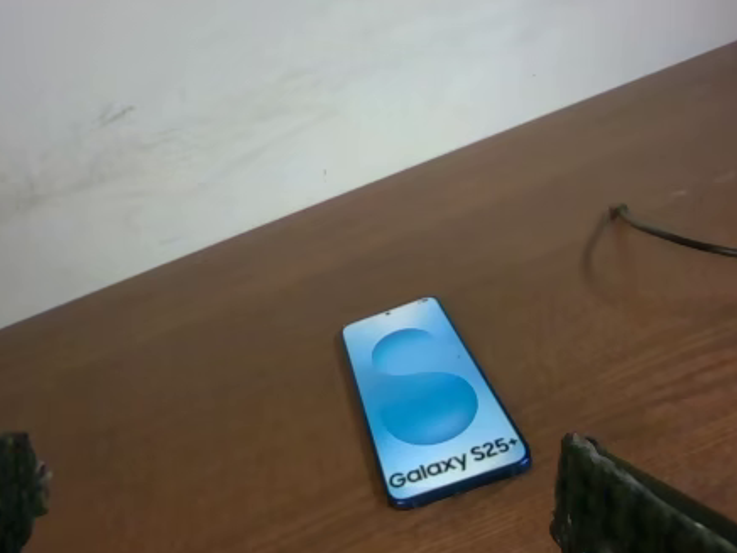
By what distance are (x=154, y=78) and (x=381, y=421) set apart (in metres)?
0.406

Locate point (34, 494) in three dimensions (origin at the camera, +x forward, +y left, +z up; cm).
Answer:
(9.0, 5.8, -3.8)

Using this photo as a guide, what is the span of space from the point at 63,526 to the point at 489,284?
33.1 cm

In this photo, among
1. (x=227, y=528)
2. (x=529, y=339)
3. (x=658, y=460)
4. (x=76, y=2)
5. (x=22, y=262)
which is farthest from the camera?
(x=22, y=262)

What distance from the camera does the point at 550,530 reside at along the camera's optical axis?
0.838 feet

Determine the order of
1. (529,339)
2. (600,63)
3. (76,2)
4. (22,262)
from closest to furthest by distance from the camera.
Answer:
(529,339) < (76,2) < (22,262) < (600,63)

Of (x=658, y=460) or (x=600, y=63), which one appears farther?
(x=600, y=63)

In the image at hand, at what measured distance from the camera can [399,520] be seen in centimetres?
27.5

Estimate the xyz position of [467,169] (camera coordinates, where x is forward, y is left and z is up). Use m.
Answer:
(0.606, -0.105, 0.115)

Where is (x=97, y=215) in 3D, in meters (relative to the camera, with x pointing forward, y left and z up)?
(0.559, 0.291, 0.065)

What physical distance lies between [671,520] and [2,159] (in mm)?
610

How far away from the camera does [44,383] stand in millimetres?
461

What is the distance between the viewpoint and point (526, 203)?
0.508m

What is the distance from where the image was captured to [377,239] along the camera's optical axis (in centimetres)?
52.6

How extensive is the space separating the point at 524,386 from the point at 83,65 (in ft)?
1.572

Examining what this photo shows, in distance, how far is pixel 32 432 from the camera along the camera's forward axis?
1.334ft

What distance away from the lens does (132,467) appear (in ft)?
1.144

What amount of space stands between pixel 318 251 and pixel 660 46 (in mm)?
486

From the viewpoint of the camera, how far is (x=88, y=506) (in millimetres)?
329

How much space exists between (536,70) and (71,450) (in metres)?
0.607

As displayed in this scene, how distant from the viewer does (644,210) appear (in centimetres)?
45.1

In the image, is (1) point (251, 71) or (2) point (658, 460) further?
(1) point (251, 71)

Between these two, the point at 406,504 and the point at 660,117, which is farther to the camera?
the point at 660,117
